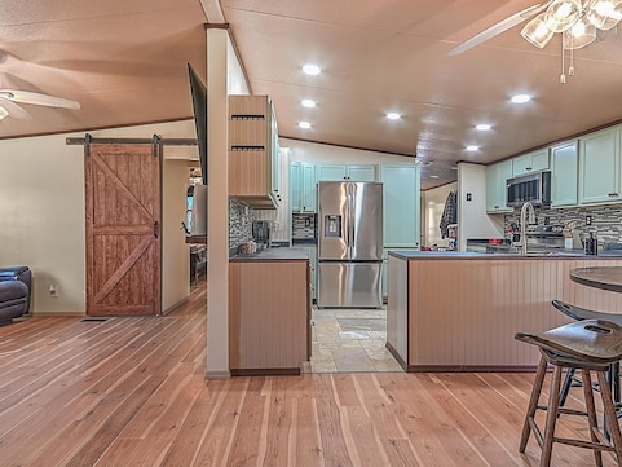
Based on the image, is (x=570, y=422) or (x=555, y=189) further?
(x=555, y=189)

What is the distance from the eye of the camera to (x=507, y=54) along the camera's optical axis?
9.72 feet

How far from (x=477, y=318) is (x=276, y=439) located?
6.13ft

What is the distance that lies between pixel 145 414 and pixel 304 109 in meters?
3.67

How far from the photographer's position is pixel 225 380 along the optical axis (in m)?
2.99

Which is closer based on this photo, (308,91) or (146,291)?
(308,91)

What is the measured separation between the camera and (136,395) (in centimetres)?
272

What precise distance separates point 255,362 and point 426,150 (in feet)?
14.5

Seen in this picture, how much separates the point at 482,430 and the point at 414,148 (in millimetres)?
4592

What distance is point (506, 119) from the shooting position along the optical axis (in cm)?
440

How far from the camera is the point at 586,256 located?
320 cm

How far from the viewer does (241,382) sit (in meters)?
2.97

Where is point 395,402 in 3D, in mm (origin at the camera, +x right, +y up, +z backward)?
(535, -1082, -2616)

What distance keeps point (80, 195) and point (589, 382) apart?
18.0 ft

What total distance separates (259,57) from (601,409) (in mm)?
3577

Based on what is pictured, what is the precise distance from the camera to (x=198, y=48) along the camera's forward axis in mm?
3331

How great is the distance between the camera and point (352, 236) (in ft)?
19.0

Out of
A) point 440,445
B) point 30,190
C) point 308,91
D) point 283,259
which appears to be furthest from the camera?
point 30,190

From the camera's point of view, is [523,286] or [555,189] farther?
[555,189]

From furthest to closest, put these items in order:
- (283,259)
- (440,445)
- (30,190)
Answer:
1. (30,190)
2. (283,259)
3. (440,445)

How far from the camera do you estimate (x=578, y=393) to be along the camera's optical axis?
2811mm

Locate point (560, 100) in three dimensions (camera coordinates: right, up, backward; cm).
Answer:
(223, 119, -371)

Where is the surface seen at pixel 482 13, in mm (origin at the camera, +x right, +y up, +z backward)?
(1053, 1349, -2529)
